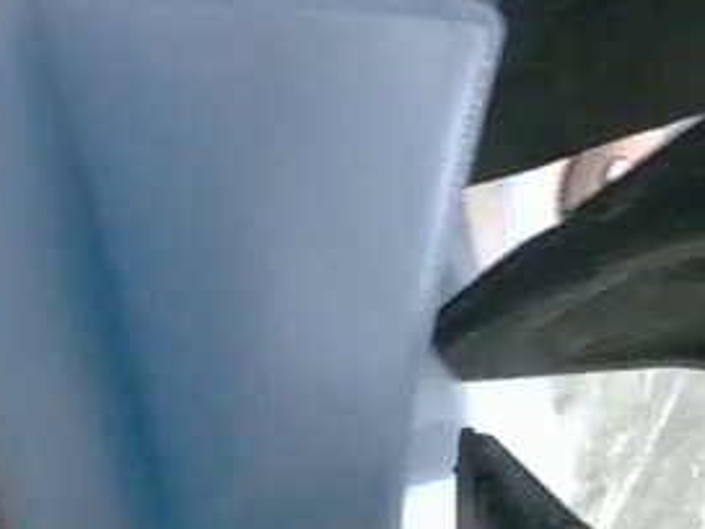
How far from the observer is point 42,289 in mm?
98

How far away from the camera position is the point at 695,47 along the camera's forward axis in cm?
13.1

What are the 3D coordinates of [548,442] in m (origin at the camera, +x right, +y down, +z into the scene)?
(0.039, 0.035, 0.220)

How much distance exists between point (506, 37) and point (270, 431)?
5.2cm

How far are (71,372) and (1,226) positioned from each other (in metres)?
0.017

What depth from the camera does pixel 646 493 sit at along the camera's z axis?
257 mm

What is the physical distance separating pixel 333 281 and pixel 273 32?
0.026 metres

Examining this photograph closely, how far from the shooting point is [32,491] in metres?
0.091

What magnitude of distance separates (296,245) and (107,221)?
1.9 centimetres

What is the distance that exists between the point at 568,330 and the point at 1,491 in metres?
0.066

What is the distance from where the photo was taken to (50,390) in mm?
98

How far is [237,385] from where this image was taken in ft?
0.386

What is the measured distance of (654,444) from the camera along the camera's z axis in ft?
0.829

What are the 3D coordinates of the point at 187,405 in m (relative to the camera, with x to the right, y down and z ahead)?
(-0.017, 0.015, 0.118)

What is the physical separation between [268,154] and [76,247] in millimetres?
20

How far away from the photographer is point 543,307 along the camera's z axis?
121 millimetres

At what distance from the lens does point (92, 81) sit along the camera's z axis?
0.349 ft

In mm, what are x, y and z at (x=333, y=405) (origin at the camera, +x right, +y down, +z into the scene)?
(-2, 15, 120)
